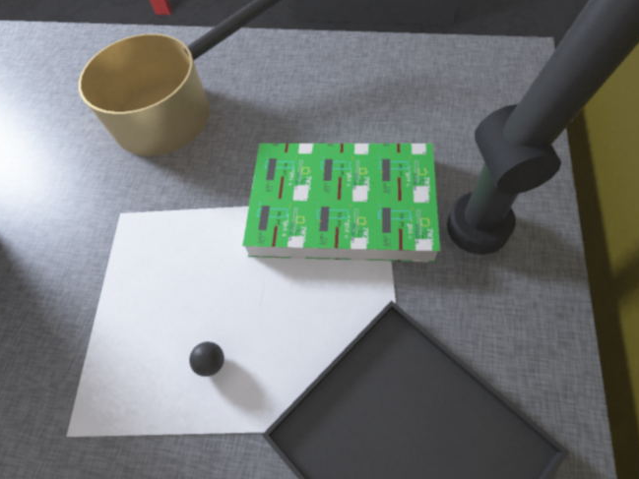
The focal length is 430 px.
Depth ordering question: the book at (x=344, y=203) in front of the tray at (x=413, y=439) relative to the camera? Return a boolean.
False

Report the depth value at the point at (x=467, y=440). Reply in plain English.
The point at (x=467, y=440) lies at roughly 455 mm from the camera.

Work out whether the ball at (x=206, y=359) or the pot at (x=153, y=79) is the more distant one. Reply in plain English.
Of the ball at (x=206, y=359) and the pot at (x=153, y=79), the one farther from the camera is the pot.

